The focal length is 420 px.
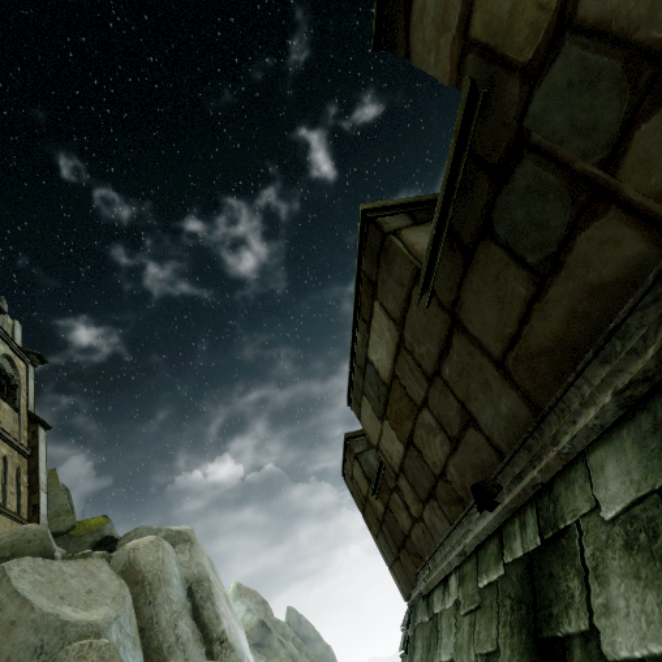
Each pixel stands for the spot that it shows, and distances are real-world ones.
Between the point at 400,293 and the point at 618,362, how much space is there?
1.60 m

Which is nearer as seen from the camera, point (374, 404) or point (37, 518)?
point (374, 404)

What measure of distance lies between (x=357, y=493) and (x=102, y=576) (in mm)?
11873

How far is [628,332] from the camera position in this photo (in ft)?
4.65

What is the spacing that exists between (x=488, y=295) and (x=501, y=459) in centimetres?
98

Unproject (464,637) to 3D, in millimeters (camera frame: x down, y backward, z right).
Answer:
(1834, -2422, 796)

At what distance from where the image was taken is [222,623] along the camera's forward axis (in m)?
16.2

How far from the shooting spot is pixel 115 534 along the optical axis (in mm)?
21628

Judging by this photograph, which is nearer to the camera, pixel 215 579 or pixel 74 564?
pixel 74 564

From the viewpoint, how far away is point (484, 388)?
2326 mm

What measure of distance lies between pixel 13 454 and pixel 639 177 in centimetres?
2360

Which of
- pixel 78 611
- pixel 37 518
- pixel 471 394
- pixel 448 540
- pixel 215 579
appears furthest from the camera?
pixel 215 579

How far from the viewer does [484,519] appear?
8.12ft

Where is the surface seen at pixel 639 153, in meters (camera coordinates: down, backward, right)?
(-0.51, -1.27, 0.89)

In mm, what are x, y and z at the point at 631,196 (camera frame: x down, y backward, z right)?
(-406, -1327, 915)

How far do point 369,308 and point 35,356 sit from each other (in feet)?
86.4

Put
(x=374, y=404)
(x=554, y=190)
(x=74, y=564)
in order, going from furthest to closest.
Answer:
(x=74, y=564) > (x=374, y=404) > (x=554, y=190)

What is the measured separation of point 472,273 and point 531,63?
2.90 feet

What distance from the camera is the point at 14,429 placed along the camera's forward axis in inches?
752

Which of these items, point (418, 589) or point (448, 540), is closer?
point (448, 540)

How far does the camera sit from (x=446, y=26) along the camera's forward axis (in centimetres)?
180

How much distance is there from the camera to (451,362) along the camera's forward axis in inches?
100

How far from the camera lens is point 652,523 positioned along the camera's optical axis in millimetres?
1081
